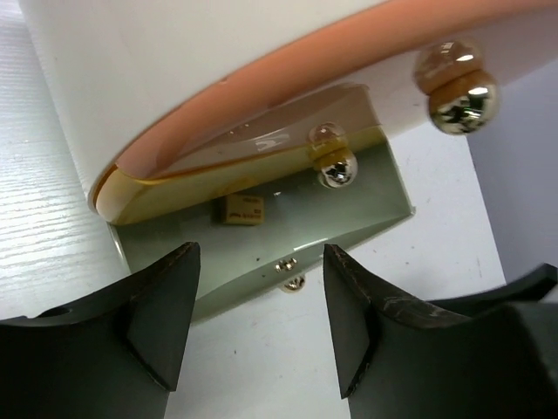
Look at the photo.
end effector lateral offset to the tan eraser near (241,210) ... left by 2 cm
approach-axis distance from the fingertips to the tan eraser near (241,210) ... 9 cm
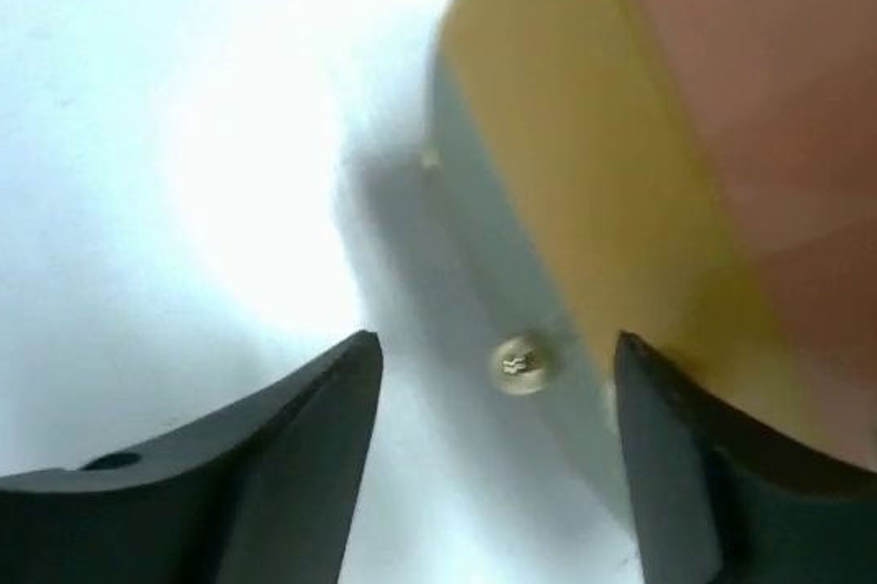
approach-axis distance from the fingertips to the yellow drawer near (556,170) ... 3 cm
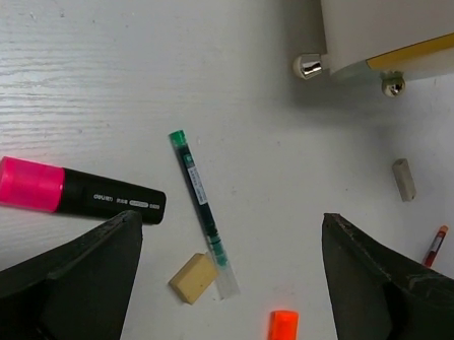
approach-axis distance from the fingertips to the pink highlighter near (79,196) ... 6 cm
